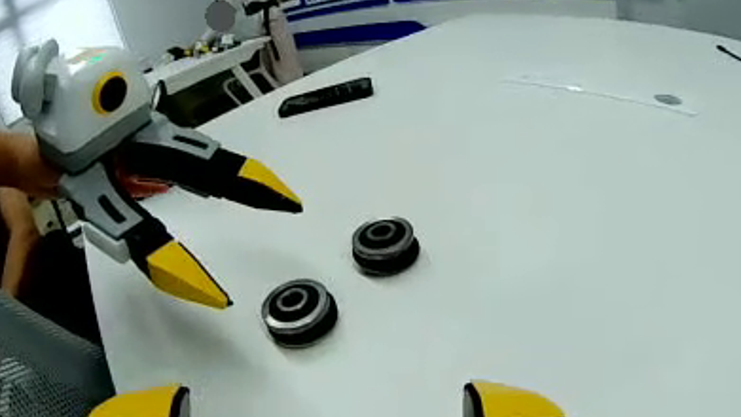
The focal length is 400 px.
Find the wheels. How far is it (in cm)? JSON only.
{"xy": [298, 309], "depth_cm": 22.2}
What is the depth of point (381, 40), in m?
2.92
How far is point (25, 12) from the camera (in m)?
2.84
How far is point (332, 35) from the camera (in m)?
3.26
